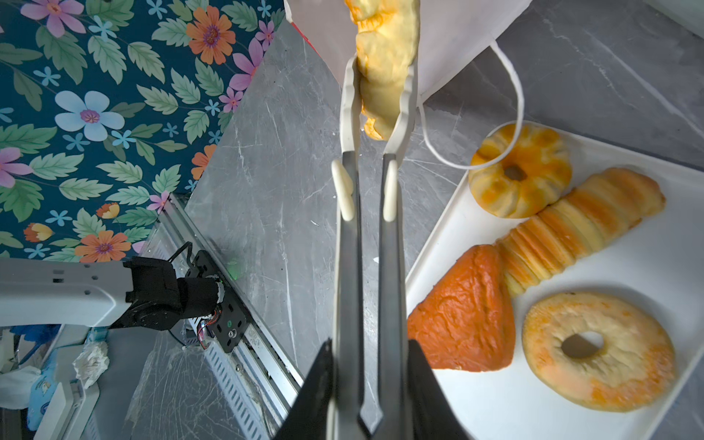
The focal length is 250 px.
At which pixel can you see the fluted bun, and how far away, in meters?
(491, 191), 0.241 meters

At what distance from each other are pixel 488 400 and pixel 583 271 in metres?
0.151

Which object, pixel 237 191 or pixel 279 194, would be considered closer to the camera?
pixel 279 194

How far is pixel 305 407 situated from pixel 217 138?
72.6 centimetres

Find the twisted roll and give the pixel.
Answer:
[384,76]

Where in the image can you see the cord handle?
(521,97)

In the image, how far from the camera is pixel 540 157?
9.14 inches

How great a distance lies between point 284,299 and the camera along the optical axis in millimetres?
393

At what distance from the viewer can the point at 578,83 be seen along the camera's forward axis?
272 millimetres

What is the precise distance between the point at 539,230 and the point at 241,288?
1.489ft

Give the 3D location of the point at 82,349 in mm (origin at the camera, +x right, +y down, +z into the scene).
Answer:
(-641, 287, 553)

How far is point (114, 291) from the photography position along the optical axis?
29.9 cm

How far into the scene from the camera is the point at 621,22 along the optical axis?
0.869ft

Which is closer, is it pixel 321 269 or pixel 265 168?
pixel 321 269

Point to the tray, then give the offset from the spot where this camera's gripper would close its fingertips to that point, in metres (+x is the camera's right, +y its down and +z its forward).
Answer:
(495, 411), offset (0.126, 0.134, 0.150)

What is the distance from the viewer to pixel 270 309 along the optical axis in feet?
1.319

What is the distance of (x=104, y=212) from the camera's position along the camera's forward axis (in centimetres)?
54.2

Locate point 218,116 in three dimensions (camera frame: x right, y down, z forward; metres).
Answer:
(-0.376, -0.227, 0.618)

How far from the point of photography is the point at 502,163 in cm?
24.3

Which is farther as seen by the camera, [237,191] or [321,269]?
[237,191]

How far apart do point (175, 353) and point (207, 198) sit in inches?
11.56
